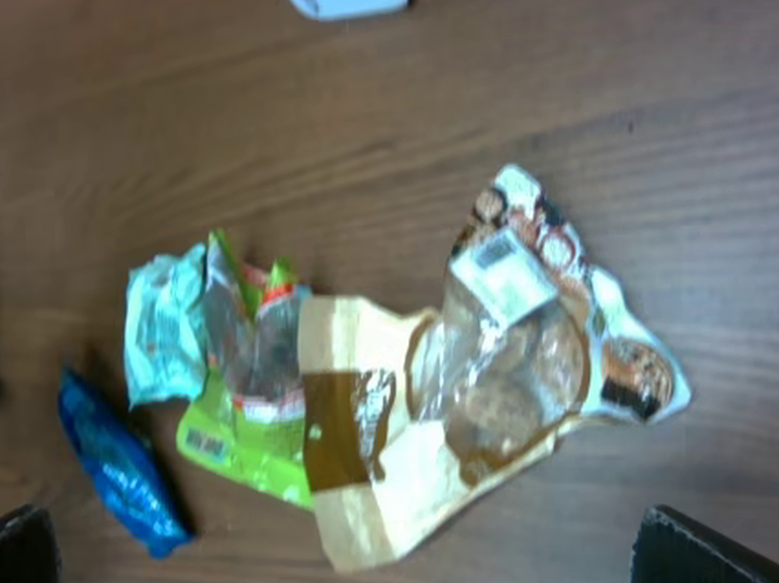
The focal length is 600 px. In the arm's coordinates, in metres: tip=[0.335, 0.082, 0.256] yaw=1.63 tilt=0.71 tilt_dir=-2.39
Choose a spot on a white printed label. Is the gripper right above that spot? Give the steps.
White printed label: at (497, 268)
Where the gripper would land: (574, 424)
Error right in the image ≈ -0.034 m
Error up in the image ≈ 0.082 m
Image right, in the arm's axes = (cos(yaw), sin(yaw)) = (cos(1.63), sin(1.63)) = (-0.059, 0.998)
Image up, in the arm's axes = (-sin(yaw), cos(yaw)) = (-0.998, -0.059)
Move = error right * image right + error up * image up = -0.034 * (-0.059, 0.998) + 0.082 * (-0.998, -0.059) = (-0.080, -0.039) m
Target = tip + move = (0.335, 0.082) + (-0.080, -0.039) = (0.255, 0.043) m
Length of the move = sqrt((-0.080)^2 + (-0.039)^2) = 0.089 m
Lined up (within 0.02 m)? 0.089 >= 0.02, so no
